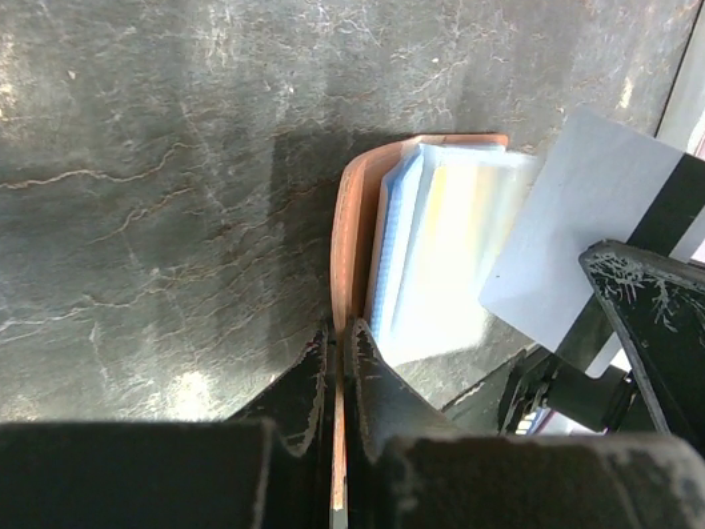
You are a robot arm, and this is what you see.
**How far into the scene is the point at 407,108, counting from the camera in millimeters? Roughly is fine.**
Approx. 186 mm

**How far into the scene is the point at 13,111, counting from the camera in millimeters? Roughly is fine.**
Approx. 95 mm

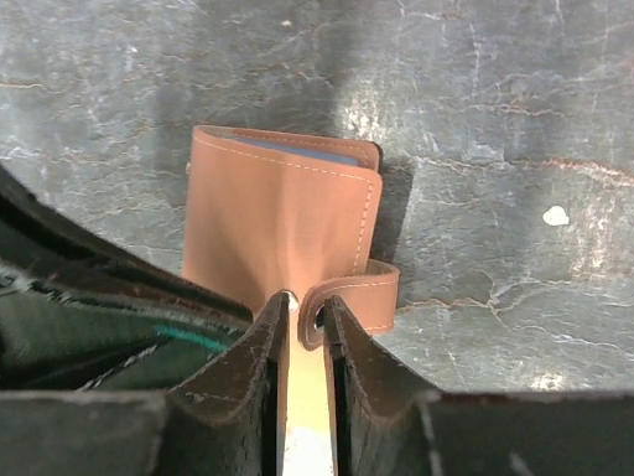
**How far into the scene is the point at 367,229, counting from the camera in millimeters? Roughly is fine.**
Approx. 158 mm

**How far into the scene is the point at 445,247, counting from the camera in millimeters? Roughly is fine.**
Approx. 168 mm

